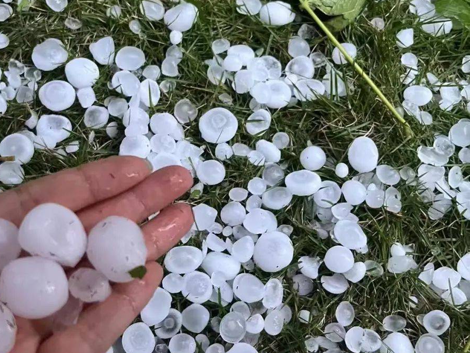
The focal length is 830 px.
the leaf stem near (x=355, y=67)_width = 0.3 cm
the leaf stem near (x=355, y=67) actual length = 8.3 cm
